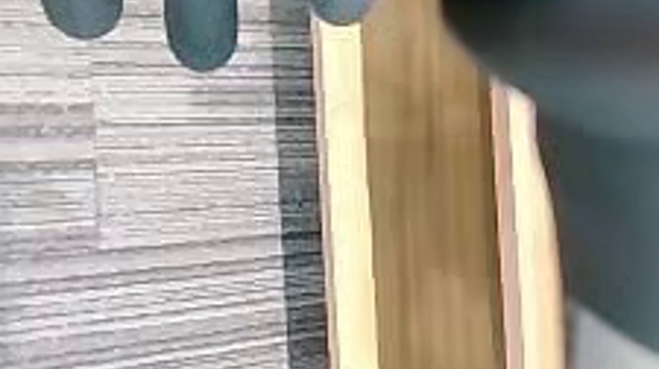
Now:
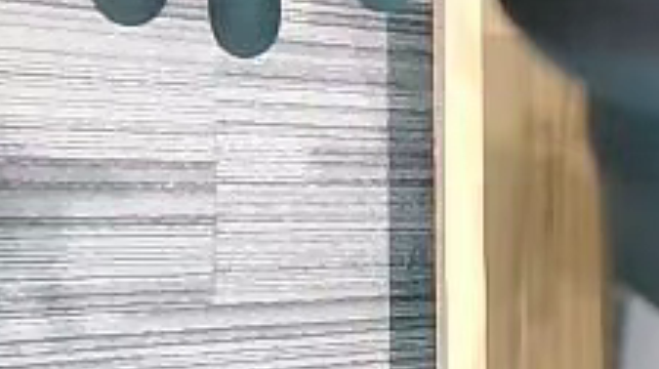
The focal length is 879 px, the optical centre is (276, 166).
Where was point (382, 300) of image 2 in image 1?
[274, 238]
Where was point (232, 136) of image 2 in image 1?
[110, 77]
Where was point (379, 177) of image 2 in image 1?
[265, 115]
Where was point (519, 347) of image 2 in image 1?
[406, 271]
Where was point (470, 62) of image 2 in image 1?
out of view
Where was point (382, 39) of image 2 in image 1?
out of view
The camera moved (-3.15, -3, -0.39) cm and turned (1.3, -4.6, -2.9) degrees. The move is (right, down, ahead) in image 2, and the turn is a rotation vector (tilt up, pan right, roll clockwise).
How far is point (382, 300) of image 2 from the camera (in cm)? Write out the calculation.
Match in image 1: (274, 238)
Lens distortion: small
Without the rotation = (274, 238) rotated by (-1.3, 4.6, 2.9) degrees = (341, 260)
Shift in x = 341 − 382 = -41 px
Pixels from centre = 341 − 276 = 65 px
Depth = (focal length × move right − pixels from centre × move ahead) / shift = (879 × (-3.15) − 65 × (-0.39)) / (-41) = (-2768.85 − (-25.35)) / (-41) = -2743.5 / (-41) = 66.9 cm
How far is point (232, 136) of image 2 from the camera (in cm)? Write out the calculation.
Match in image 1: (110, 77)
Lens distortion: small
Without the rotation = (110, 77) rotated by (-1.3, 4.6, 2.9) degrees = (187, 92)
Shift in x = 187 − 232 = -45 px
Pixels from centre = 187 − 276 = -89 px
Depth = (focal length × move right − pixels from centre × move ahead) / shift = (879 × (-3.15) − (-89) × (-0.39)) / (-45) = (-2768.85 − 34.71) / (-45) = -2803.56 / (-45) = 62.3 cm
